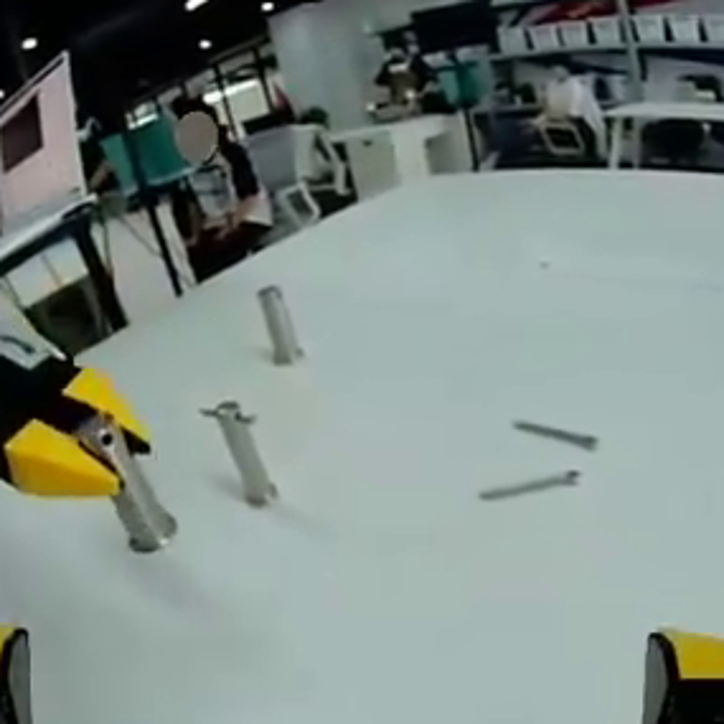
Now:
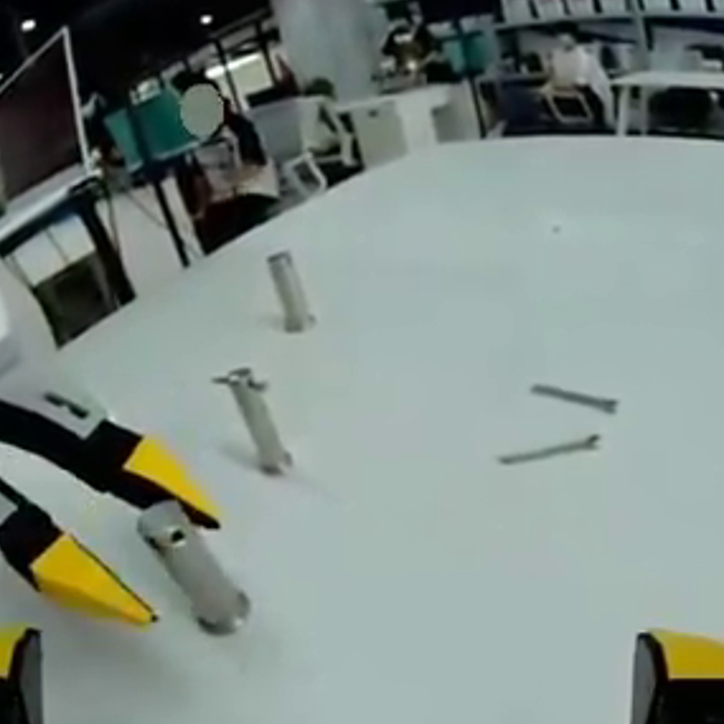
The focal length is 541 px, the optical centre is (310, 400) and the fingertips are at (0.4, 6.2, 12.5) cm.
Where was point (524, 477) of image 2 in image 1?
[506, 511]
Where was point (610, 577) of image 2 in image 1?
[589, 607]
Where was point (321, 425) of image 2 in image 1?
[307, 457]
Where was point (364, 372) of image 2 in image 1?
[350, 406]
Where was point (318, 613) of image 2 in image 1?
[303, 640]
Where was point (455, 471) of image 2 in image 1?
[439, 504]
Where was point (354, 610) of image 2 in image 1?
[337, 638]
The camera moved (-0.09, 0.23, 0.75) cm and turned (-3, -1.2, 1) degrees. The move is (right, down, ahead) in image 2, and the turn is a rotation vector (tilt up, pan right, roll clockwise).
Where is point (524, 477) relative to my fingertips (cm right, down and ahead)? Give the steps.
In image 1: (506, 511)
Lens distortion: small
Corrected for the turn = (506, 511) rotated by (3, 1.2, -1) degrees = (519, 479)
Parallax in x = 519 - 524 = -5 px, too small to triangulate
Estimated depth ≈ 24.2 cm
Right of the camera ≈ 10.2 cm
Down from the camera ≈ 3.7 cm
From the fingertips = (right, down, depth) - fingertips = (10.2, 3.7, 24.2) - (0.4, 6.2, 12.5) = (9.8, -2.5, 11.7) cm
Is that point where the fingertips would close? no
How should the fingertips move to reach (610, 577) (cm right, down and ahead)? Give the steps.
In image 1: (589, 607)
Lens distortion: too large to triangulate
Estimated depth ≈ 18.2 cm
Right of the camera ≈ 11.9 cm
Down from the camera ≈ 7.0 cm
From the fingertips = (right, down, depth) - fingertips = (11.9, 7.0, 18.2) - (0.4, 6.2, 12.5) = (11.5, 0.8, 5.7) cm
Is that point where the fingertips would close? no
